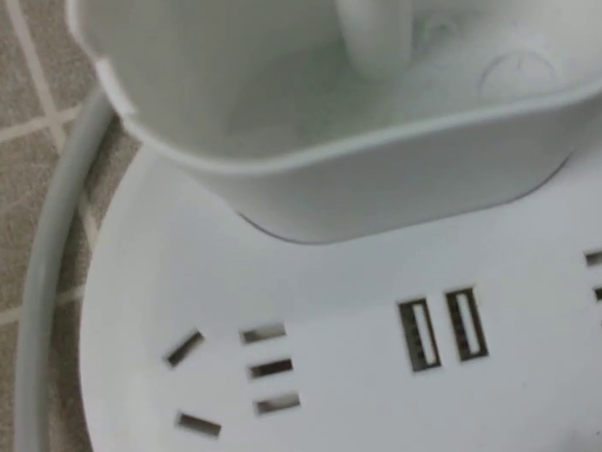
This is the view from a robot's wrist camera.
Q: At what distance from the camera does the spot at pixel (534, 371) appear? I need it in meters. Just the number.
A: 0.126
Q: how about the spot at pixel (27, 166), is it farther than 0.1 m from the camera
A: yes
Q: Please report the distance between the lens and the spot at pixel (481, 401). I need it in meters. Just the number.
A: 0.127
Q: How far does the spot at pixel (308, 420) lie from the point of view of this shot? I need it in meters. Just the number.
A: 0.131
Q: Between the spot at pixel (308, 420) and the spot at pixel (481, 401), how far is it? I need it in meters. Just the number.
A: 0.029
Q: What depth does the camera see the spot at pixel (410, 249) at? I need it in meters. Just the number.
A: 0.134
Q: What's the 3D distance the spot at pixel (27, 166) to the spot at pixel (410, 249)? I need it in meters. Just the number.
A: 0.093
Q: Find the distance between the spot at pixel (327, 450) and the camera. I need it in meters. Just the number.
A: 0.129
